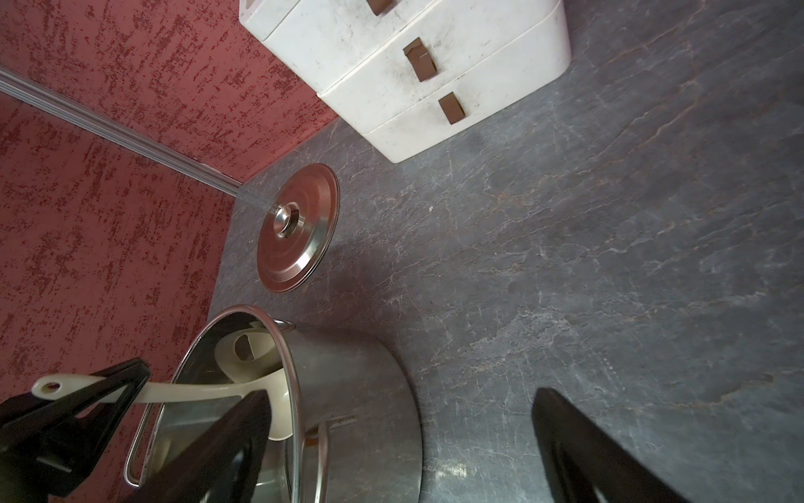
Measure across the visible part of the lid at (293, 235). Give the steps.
Real span ≈ 25.9 cm
Endpoints: (268, 288), (328, 167)
Apparent span = √((328 - 268)² + (288 - 167)²) = 135 px
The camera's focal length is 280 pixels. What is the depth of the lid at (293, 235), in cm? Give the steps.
Distance from the camera = focal length × real span / apparent span = 280 × 25.9 / 135 = 53.7 cm
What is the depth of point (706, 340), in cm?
20.5
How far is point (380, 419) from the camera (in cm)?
25.7
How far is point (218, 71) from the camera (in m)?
0.557
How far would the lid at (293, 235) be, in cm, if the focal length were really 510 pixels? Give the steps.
Distance from the camera = focal length × real span / apparent span = 510 × 25.9 / 135 = 97.8 cm
